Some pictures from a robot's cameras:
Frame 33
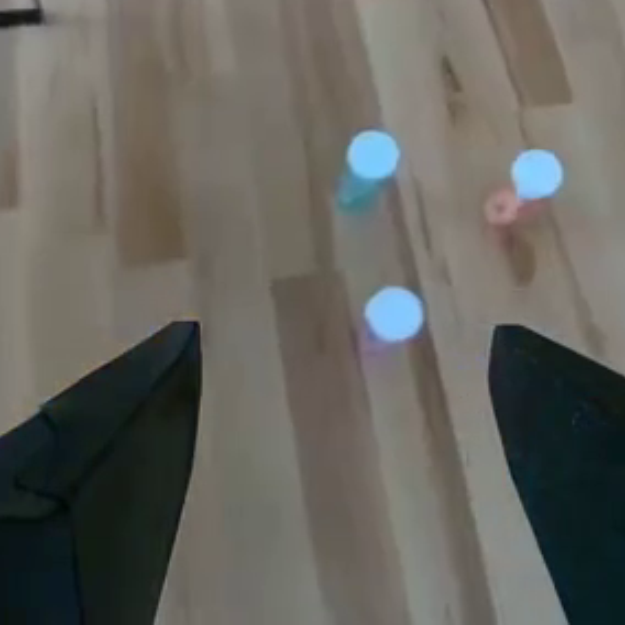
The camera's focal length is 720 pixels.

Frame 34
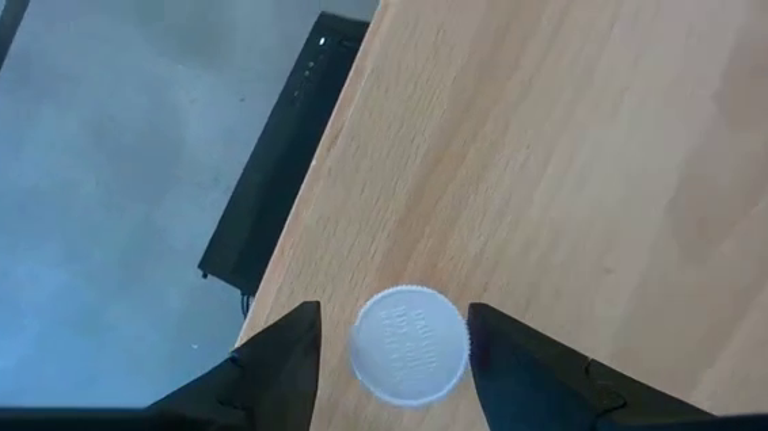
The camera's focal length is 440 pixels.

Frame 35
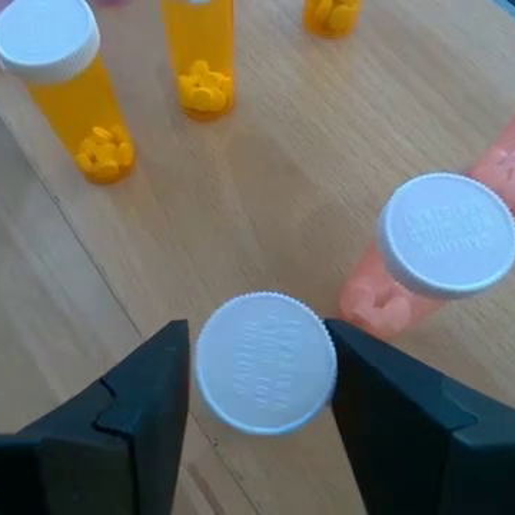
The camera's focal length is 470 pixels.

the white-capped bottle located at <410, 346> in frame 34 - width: 2.3 cm.
